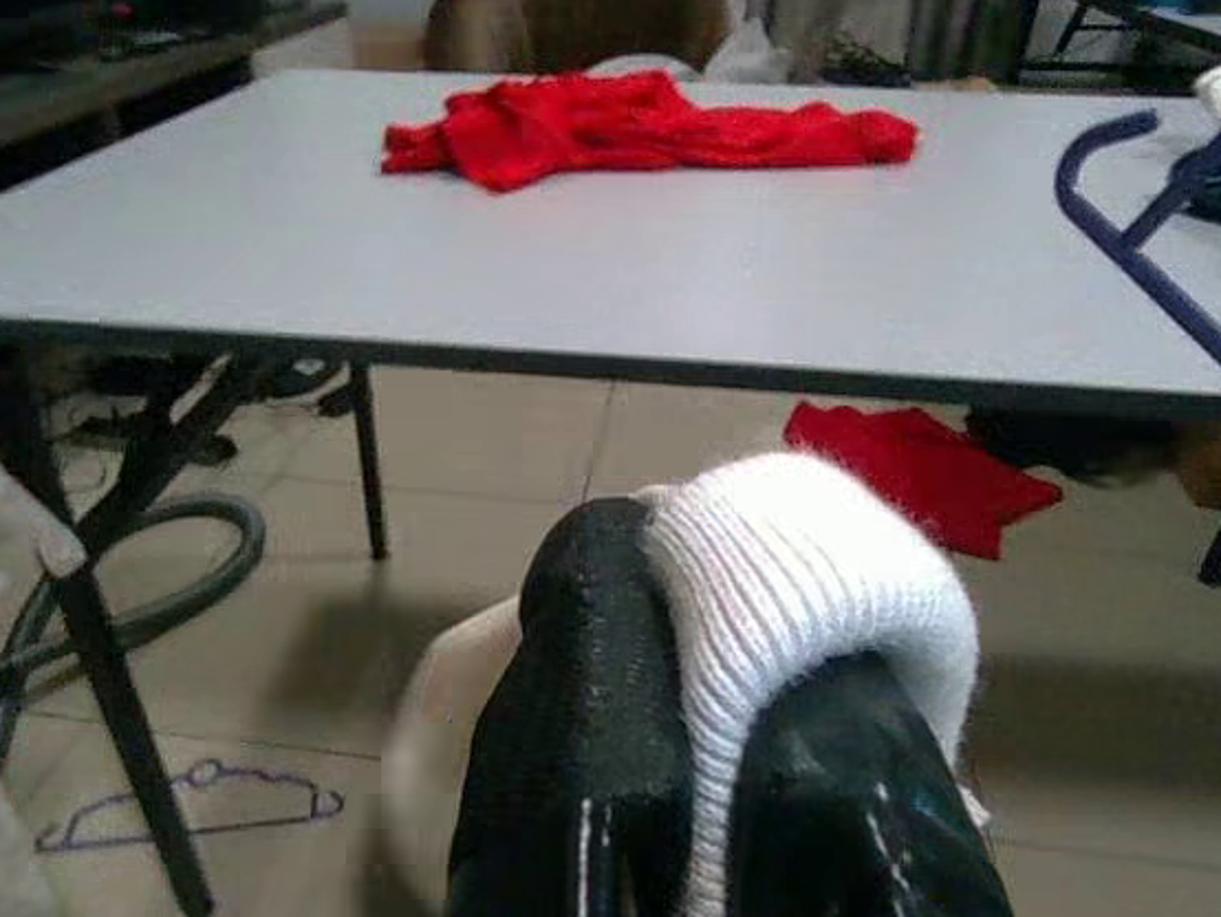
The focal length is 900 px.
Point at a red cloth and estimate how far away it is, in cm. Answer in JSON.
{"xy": [508, 135], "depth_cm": 70.6}
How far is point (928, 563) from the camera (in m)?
0.068
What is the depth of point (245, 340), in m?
0.484
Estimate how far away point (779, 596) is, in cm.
6.2
